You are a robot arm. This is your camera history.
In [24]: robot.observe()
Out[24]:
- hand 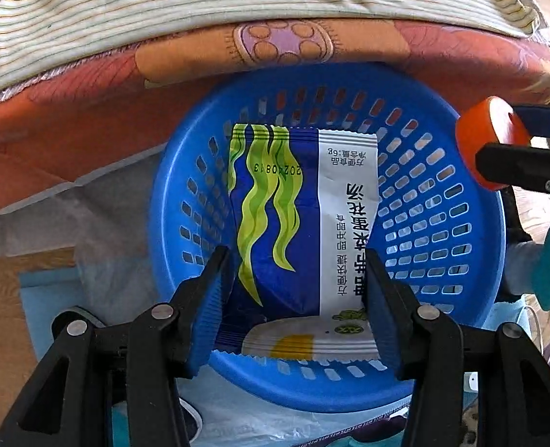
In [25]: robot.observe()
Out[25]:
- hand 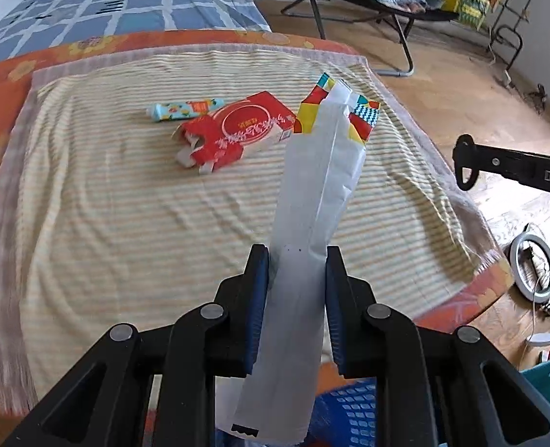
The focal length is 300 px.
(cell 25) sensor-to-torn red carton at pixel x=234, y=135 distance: 314 mm
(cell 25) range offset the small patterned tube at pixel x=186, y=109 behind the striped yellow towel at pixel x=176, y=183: 47 mm
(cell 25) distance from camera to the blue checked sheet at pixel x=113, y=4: 604 mm
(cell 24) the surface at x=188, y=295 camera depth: 89 mm
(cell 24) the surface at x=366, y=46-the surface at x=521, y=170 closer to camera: the surface at x=521, y=170
